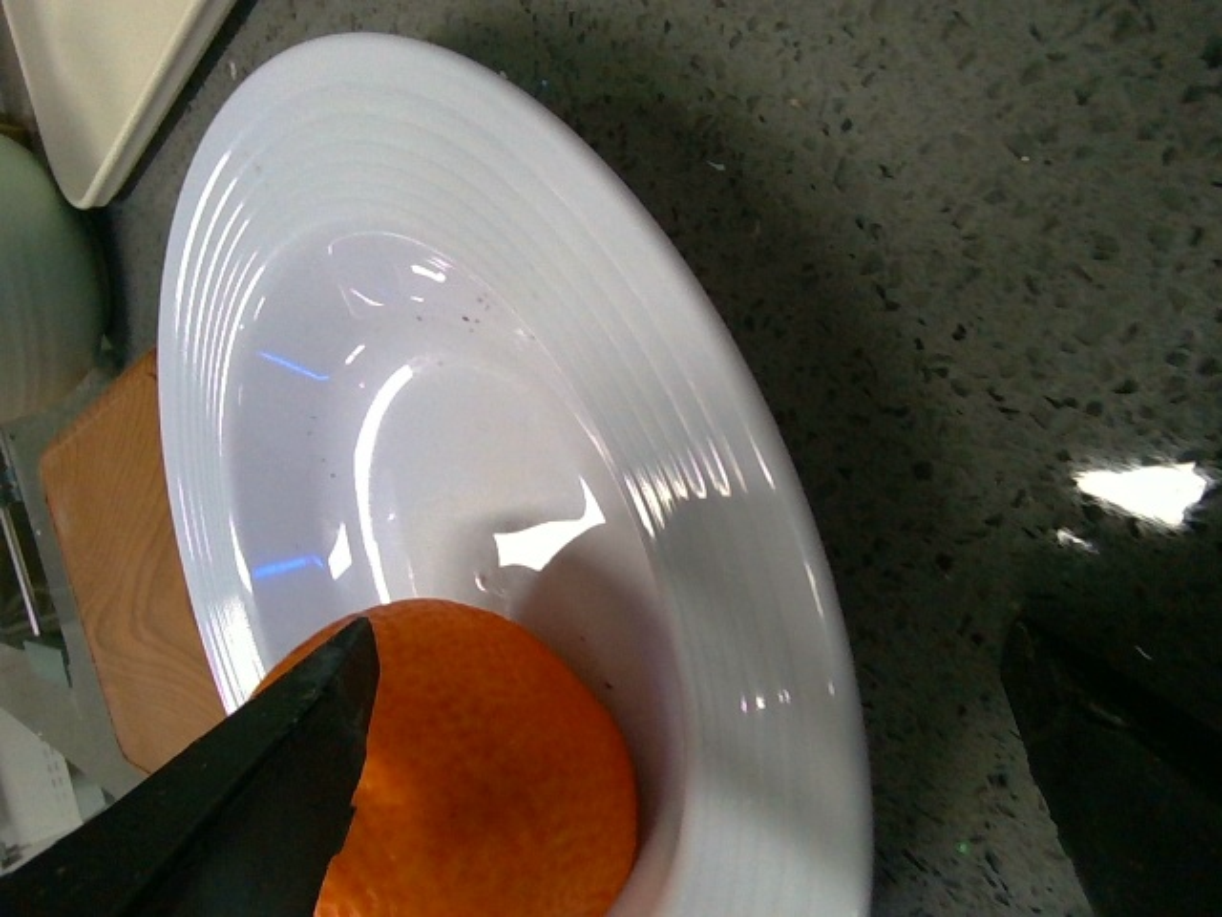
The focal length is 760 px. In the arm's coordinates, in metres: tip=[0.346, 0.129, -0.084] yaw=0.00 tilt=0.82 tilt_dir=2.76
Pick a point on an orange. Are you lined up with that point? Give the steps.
Orange: pixel (493, 801)
Where the gripper would land, going straight down: (676, 635)
Offset right in the image ≈ -0.022 m
Offset up in the image ≈ -0.031 m
Image right, in the arm's axes = (cos(yaw), sin(yaw)) = (cos(0.00), sin(0.00)) = (1.000, 0.000)
Image up, in the arm's axes = (-sin(yaw), cos(yaw)) = (0.000, 1.000)
Move = offset right × image right + offset up × image up = -0.022 × (1.000, 0.000) + (-0.031) × (0.000, 1.000) = (-0.022, -0.031) m
Goal = tip + move = (0.346, 0.129) + (-0.022, -0.031) = (0.324, 0.098) m
Distance to move = √((-0.022)² + (-0.031)²) = 0.038 m
Lined up (within 0.02 m)? 0.038 ≥ 0.02, so no
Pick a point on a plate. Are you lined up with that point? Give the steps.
Plate: pixel (451, 377)
Where the gripper would land, going straight down: (676, 635)
Offset right in the image ≈ -0.082 m
Offset up in the image ≈ 0.024 m
Image right, in the arm's axes = (cos(yaw), sin(yaw)) = (cos(0.00), sin(0.00)) = (1.000, 0.000)
Image up, in the arm's axes = (-sin(yaw), cos(yaw)) = (0.000, 1.000)
Move = offset right × image right + offset up × image up = -0.082 × (1.000, 0.000) + 0.024 × (0.000, 1.000) = (-0.082, 0.024) m
Goal = tip + move = (0.346, 0.129) + (-0.082, 0.024) = (0.264, 0.153) m
Distance to move = √((-0.082)² + 0.024²) = 0.085 m
Lined up (within 0.02 m)? 0.085 ≥ 0.02, so no
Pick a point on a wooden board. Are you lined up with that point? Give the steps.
Wooden board: pixel (104, 476)
Where the gripper would land, going straight down: (676, 635)
Offset right in the image ≈ -0.370 m
Offset up in the image ≈ -0.054 m, after correcting for the viewing angle (in raw pixels, the point is above the landing spot)
Image right, in the arm's axes = (cos(yaw), sin(yaw)) = (cos(0.00), sin(0.00)) = (1.000, 0.000)
Image up, in the arm's axes = (-sin(yaw), cos(yaw)) = (0.000, 1.000)
Move = offset right × image right + offset up × image up = -0.370 × (1.000, 0.000) + (-0.054) × (0.000, 1.000) = (-0.370, -0.054) m
Goal = tip + move = (0.346, 0.129) + (-0.370, -0.054) = (-0.024, 0.075) m
Distance to move = √((-0.370)² + (-0.054)²) = 0.374 m
Lined up (within 0.02 m)? 0.374 ≥ 0.02, so no
